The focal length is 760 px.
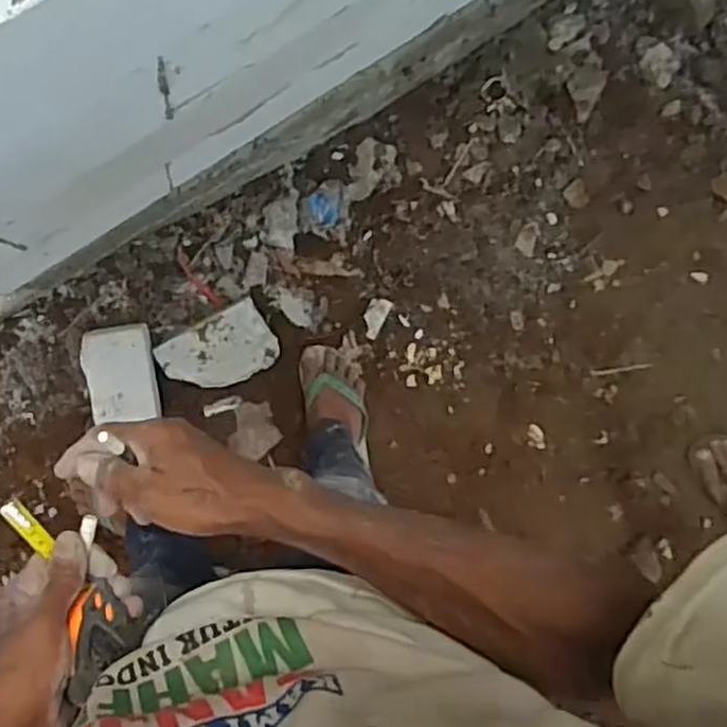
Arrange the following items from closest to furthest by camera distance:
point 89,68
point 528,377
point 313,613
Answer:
point 313,613 → point 89,68 → point 528,377

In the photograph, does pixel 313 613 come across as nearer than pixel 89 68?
Yes

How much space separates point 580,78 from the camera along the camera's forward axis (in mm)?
1611

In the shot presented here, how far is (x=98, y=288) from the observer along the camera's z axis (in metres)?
1.325

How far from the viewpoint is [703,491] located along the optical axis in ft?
5.160

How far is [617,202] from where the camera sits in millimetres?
1616

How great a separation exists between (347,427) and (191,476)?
89.9 centimetres

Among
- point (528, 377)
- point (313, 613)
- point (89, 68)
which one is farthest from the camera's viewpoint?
point (528, 377)

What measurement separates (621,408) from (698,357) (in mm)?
176

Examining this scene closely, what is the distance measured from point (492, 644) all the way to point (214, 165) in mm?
910

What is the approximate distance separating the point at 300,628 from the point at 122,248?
1024 mm

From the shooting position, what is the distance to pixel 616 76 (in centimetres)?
162.4

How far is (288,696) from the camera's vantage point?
0.404 metres

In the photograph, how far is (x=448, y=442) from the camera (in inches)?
58.82

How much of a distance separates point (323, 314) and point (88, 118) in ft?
2.874

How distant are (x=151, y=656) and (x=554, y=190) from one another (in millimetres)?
1342

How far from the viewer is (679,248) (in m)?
1.629

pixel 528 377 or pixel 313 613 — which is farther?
pixel 528 377

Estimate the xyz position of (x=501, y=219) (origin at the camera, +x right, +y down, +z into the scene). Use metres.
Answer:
(0.248, -0.283, 1.562)

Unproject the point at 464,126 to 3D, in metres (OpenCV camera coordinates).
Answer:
(0.177, -0.464, 1.540)

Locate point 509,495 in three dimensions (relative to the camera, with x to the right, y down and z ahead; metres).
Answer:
(0.247, 0.242, 1.495)

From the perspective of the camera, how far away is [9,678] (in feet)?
1.516
